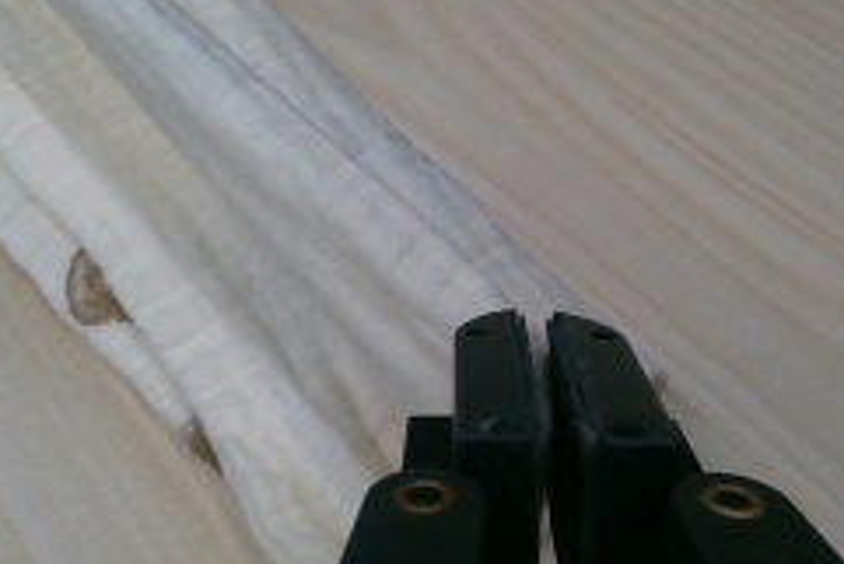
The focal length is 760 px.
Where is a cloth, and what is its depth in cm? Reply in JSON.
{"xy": [232, 229], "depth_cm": 16.5}
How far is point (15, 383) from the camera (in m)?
0.15
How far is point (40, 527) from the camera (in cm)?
13.9
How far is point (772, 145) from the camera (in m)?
0.18
